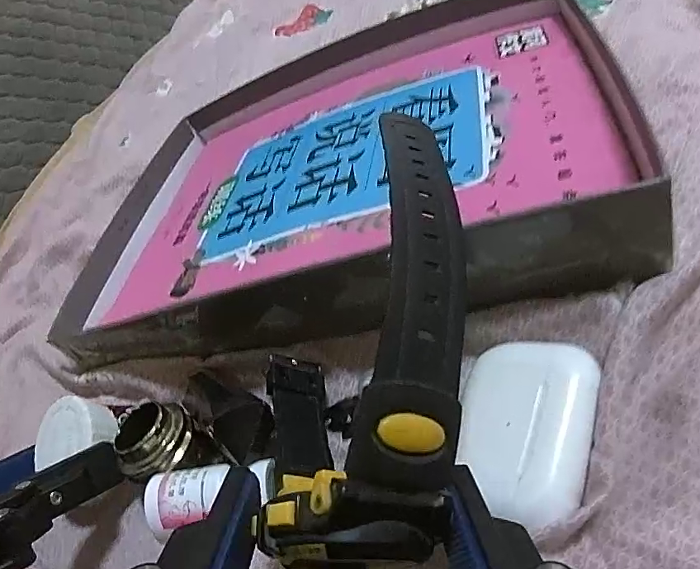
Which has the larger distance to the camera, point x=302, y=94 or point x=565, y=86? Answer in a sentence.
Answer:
Checking point x=302, y=94 against point x=565, y=86, the farther from the camera turns out to be point x=302, y=94.
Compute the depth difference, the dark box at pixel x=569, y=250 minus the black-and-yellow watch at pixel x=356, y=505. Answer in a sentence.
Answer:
The camera's distance to the dark box at pixel x=569, y=250 is greater than its distance to the black-and-yellow watch at pixel x=356, y=505 by 0.044 m.
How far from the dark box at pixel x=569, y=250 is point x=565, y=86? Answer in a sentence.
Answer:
Point x=565, y=86 and the dark box at pixel x=569, y=250 are 0.122 m apart.
